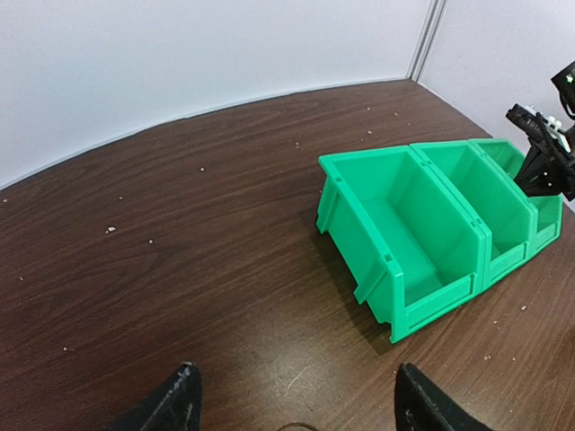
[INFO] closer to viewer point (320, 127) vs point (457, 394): point (457, 394)
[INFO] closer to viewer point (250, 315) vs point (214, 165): point (250, 315)
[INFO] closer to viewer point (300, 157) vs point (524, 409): point (524, 409)
